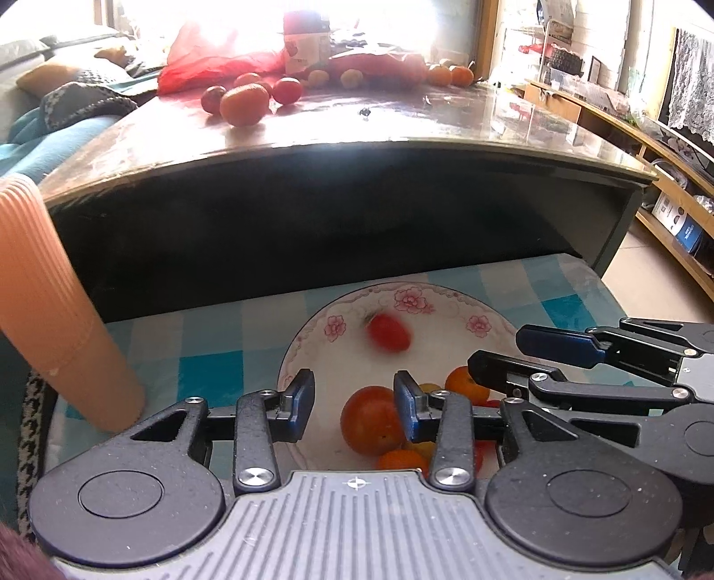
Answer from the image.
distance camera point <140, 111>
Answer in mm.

345 mm

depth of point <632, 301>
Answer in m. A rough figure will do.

0.74 m

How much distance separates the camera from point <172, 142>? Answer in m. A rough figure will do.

0.20 m

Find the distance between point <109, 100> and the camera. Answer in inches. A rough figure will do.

15 in

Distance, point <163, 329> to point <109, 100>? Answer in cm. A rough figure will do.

46 cm

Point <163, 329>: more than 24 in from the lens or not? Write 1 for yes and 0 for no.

0

